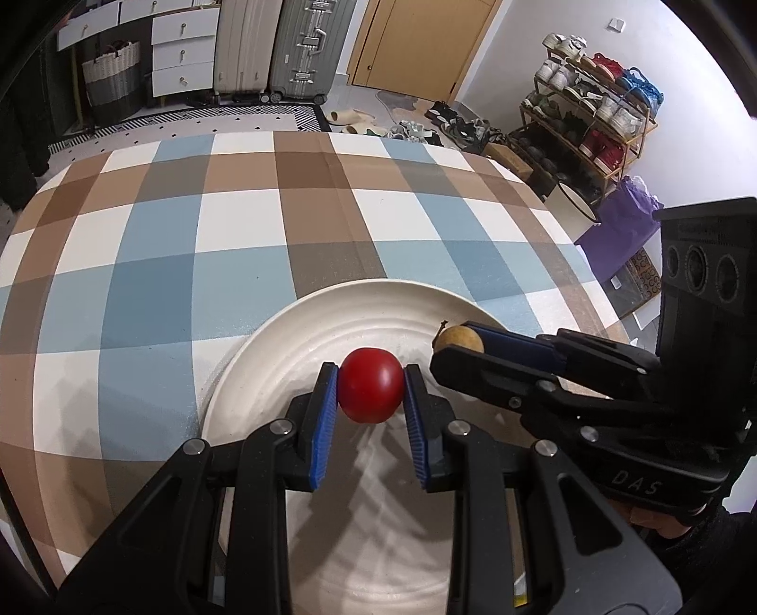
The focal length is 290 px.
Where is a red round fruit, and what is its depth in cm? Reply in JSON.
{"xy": [370, 390], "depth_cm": 10.7}
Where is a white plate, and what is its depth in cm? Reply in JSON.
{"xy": [303, 327], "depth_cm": 14.1}
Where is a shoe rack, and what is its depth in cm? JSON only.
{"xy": [591, 123], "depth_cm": 99.0}
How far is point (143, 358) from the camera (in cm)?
12.3
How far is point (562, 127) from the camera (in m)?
1.097
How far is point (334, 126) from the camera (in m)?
1.269
